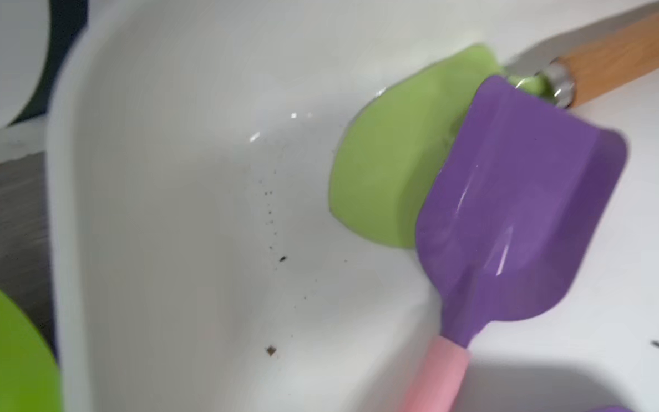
Distance of the point at (302, 8) from the lens?
(A) 9.1 cm
(B) 14.0 cm
B

Which one is less deep in the scene, the point at (14, 398) or the point at (79, 221)?
(A) the point at (79, 221)
(B) the point at (14, 398)
A

Would the point at (333, 27) be more than 40 cm from the camera in this shot?
(A) No
(B) Yes
A

depth of the point at (241, 68)
(A) 27.9 cm
(B) 4.7 cm
(C) 8.5 cm
(D) 15.4 cm
D

Tell me how far into the scene the point at (504, 161) sits, measured from the camera.
(A) 13.1 cm
(B) 8.5 cm
(C) 20.2 cm
(D) 5.5 cm
A

